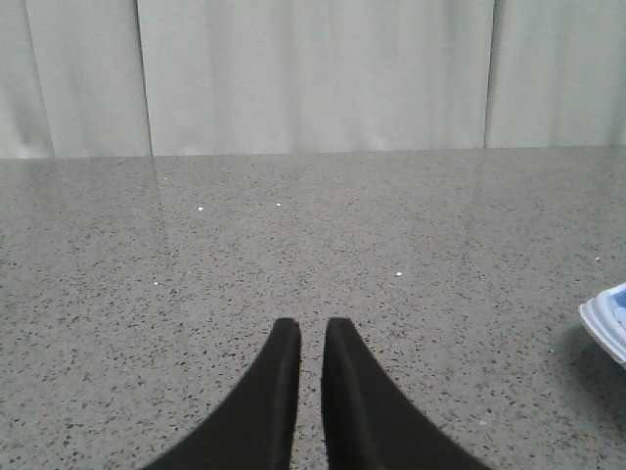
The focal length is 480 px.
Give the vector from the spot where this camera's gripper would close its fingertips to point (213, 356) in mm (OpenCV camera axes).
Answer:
(-52, 41, 138)

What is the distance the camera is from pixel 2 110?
57.7 centimetres

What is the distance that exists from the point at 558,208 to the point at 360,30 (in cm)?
30.8

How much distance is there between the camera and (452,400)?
0.225 m

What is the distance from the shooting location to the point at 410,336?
27.0 cm

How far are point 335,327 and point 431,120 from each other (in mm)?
566

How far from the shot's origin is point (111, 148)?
603 mm

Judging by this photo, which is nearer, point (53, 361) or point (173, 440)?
point (173, 440)

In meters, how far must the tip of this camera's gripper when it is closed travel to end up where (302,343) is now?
0.153

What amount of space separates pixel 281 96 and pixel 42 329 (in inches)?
15.90

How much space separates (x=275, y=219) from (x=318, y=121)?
24.3cm

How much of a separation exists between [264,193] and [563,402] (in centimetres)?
32.7

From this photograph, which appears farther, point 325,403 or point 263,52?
point 263,52

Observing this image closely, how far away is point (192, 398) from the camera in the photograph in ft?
0.747

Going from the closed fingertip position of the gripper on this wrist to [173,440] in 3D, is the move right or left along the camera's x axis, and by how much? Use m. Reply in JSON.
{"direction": "left", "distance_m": 0.059}

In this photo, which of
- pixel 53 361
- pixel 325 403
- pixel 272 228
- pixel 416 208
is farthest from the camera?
pixel 416 208

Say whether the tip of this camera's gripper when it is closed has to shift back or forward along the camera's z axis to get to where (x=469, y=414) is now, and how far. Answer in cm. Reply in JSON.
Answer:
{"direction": "forward", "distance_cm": 10.1}

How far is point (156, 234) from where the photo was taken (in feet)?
1.303

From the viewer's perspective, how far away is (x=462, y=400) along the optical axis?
0.737 feet

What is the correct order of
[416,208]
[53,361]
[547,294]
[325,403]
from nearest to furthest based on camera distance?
[325,403], [53,361], [547,294], [416,208]

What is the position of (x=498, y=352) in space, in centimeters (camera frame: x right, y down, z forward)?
(9.8, 7.2, 25.7)

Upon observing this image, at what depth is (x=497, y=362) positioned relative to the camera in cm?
24.9

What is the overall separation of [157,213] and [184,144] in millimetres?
192

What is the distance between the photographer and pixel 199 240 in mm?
387

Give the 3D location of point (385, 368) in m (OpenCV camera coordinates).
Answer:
(0.037, 0.078, 0.245)

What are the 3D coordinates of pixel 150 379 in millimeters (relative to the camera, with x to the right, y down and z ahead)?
(-81, 81, 240)

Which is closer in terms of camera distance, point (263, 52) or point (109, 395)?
point (109, 395)
